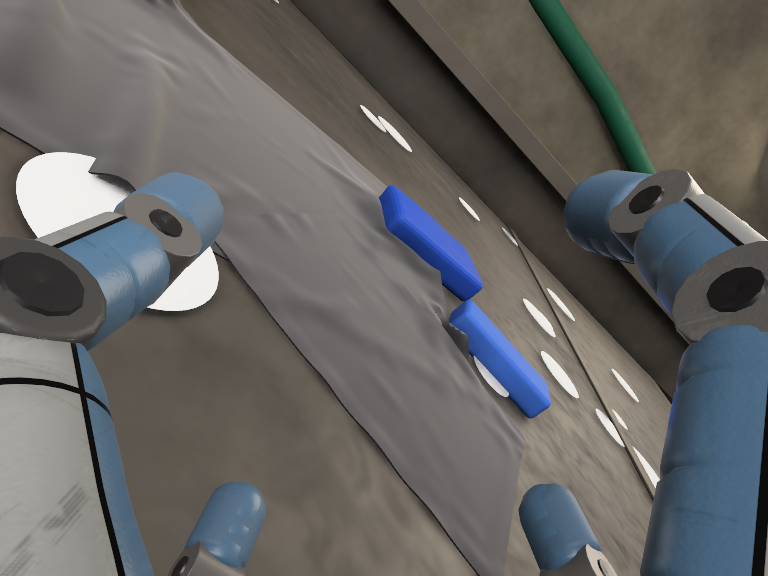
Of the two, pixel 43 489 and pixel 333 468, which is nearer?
pixel 43 489

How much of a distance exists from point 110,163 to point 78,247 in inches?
9.65

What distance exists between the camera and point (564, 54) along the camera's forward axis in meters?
2.50

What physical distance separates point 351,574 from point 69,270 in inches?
8.32

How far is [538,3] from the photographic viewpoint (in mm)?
2404

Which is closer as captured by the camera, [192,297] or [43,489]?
[43,489]

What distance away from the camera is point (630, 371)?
4.913 ft

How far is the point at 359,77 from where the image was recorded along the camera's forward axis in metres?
1.34

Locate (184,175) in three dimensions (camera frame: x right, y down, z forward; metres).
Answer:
(-0.038, -0.021, 0.102)

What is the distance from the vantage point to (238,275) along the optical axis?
1.056ft

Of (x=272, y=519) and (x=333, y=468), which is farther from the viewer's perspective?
(x=333, y=468)

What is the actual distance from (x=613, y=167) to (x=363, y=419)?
2.81 metres

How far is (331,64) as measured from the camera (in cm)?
114.1

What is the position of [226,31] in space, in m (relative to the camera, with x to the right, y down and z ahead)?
(-0.197, -0.321, 0.677)

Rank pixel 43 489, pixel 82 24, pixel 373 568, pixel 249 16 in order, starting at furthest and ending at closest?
pixel 249 16
pixel 82 24
pixel 373 568
pixel 43 489

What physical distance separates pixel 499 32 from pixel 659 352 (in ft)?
5.25

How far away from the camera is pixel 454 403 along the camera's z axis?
0.43 meters

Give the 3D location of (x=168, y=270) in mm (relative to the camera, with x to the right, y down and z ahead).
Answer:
(-33, -3, 82)

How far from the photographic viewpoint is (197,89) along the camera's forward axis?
1.540 ft

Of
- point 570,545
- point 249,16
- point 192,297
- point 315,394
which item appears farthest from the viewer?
point 249,16

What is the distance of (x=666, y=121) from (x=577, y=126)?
0.43 metres

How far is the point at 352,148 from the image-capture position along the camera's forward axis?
0.77m

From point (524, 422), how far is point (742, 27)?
9.104ft
